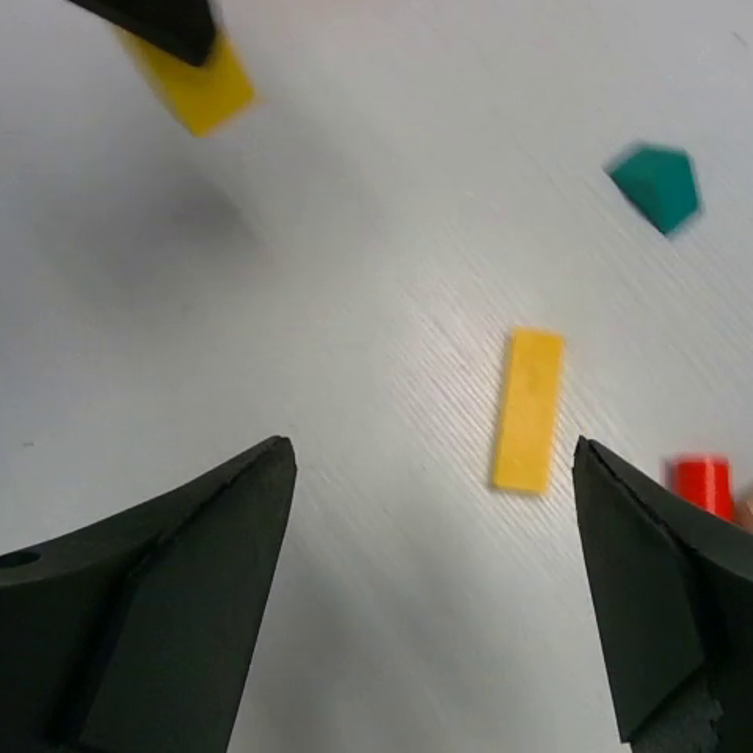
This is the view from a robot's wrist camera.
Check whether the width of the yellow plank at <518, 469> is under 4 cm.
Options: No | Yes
Yes
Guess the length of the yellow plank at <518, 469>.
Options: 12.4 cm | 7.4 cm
7.4 cm
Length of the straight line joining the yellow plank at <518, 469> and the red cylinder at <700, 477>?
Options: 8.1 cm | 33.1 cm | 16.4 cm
8.1 cm
